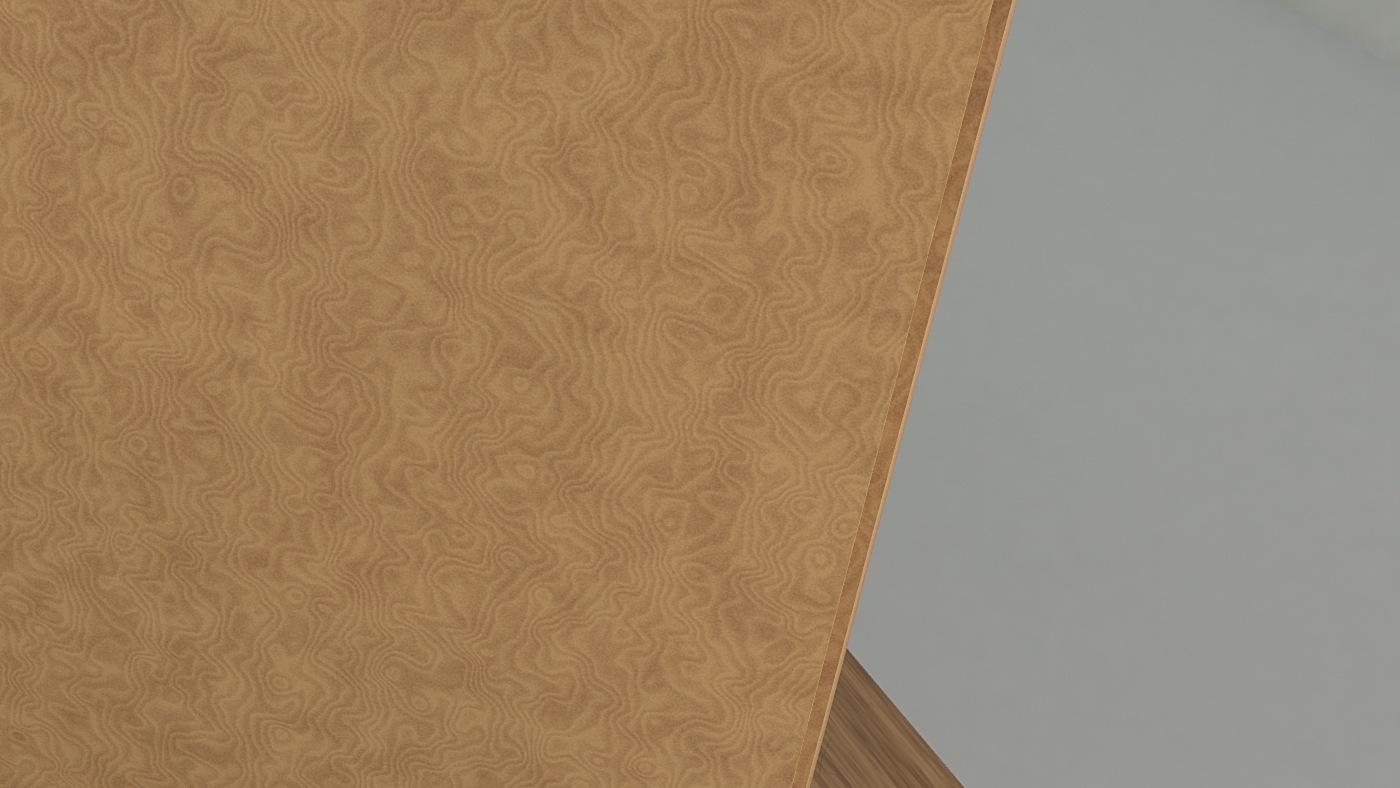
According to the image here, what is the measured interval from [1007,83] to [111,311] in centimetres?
267.2

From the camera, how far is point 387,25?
478 millimetres

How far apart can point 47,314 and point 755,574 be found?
0.176 meters

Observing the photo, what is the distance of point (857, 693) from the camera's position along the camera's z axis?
1.103 metres

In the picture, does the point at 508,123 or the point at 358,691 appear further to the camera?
the point at 358,691

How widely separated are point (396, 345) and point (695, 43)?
0.111 meters

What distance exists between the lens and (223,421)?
557 mm

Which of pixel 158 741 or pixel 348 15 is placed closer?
pixel 348 15

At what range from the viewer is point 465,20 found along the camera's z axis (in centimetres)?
47.3

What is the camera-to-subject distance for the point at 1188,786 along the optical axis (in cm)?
221.7

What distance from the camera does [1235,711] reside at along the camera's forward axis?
2.302 metres

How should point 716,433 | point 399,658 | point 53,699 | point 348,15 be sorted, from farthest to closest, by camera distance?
1. point 53,699
2. point 399,658
3. point 716,433
4. point 348,15

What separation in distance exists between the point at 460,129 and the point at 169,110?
0.066 meters

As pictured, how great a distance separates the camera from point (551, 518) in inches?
21.72

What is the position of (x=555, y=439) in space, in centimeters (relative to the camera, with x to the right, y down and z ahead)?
(-3.3, 1.0, 53.6)

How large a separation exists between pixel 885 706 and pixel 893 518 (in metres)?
1.350

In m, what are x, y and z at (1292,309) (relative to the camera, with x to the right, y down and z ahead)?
(0.711, -0.101, 2.830)

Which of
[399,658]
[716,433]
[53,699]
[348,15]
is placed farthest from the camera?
[53,699]

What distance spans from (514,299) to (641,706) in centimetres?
12.3

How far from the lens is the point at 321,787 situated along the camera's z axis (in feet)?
2.073

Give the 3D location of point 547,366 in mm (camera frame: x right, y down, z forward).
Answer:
(-34, -6, 524)

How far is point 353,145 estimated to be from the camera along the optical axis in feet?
1.637

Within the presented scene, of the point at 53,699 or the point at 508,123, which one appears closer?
the point at 508,123
